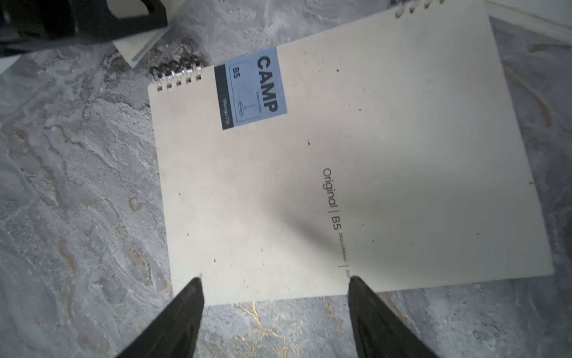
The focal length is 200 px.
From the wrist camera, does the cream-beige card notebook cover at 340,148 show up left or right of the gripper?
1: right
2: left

1: right

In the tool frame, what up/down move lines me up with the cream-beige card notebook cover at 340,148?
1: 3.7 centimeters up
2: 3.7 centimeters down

1: 3.7 centimeters up

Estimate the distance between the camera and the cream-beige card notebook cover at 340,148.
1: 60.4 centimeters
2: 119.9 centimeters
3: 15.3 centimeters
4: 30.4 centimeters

3: 15.3 centimeters

